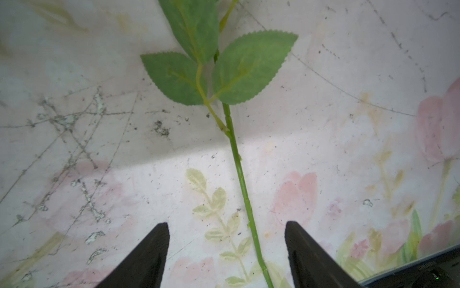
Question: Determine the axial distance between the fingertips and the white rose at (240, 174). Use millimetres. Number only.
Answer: 62

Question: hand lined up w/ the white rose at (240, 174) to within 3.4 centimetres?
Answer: yes

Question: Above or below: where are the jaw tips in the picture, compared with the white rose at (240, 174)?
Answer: below

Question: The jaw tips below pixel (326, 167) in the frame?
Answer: yes

